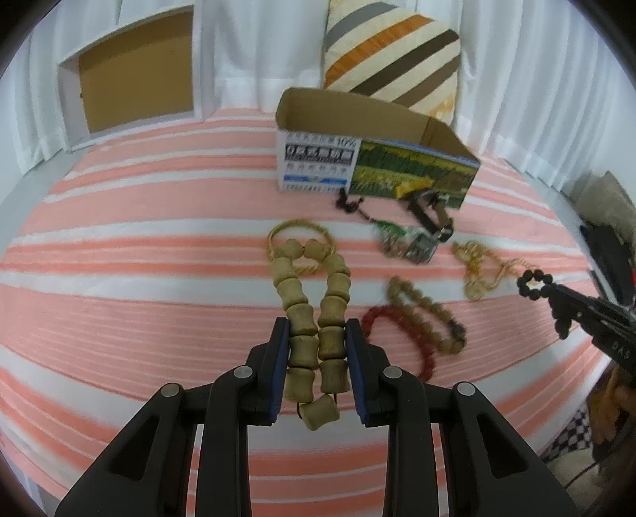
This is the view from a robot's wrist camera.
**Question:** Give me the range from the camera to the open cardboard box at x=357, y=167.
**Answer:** Approximately 27.3cm

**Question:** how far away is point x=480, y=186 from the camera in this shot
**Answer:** Approximately 42.8cm

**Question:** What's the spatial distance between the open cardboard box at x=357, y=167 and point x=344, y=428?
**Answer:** Approximately 26.3cm

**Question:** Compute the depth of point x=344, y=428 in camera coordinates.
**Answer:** Approximately 13.5cm

